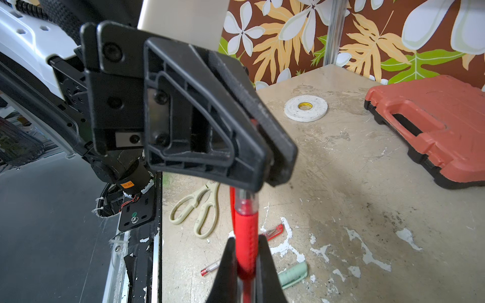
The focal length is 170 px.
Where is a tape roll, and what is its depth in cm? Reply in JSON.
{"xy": [305, 108], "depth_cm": 51.3}
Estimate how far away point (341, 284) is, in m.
0.234
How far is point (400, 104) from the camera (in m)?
0.381
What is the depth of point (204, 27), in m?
0.108
